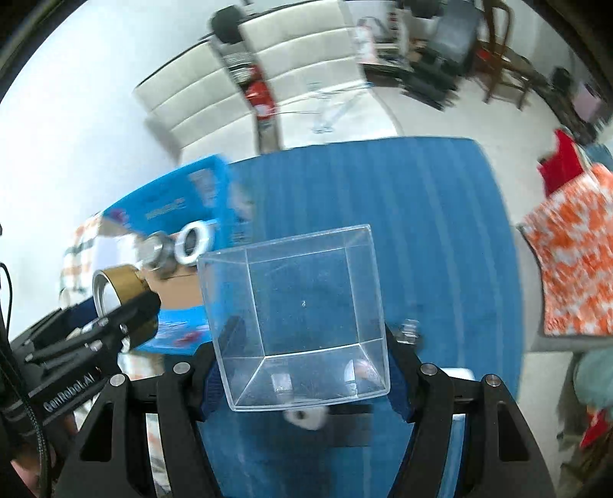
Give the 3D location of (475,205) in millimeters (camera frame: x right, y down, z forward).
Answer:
(254, -81, 294)

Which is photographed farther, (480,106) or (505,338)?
(480,106)

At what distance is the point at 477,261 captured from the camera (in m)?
0.28

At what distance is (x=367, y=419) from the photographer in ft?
0.84

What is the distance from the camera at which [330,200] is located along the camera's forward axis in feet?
1.13

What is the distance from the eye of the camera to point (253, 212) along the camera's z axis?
369 mm

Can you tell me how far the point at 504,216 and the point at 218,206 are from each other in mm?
420

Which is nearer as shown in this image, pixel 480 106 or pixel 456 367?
pixel 456 367

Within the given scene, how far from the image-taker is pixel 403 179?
32.8cm

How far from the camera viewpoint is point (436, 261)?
292mm

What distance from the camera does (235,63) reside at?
1056mm

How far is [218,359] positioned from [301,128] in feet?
2.78

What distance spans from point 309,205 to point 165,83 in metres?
0.86

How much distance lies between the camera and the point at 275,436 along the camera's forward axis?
0.886 feet

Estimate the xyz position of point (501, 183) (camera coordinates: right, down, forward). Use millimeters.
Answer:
(1070, -420, 955)

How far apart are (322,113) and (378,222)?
2.157 ft

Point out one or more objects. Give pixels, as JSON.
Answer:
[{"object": "clear box", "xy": [298, 317]}]

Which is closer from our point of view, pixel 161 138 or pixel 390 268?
pixel 390 268
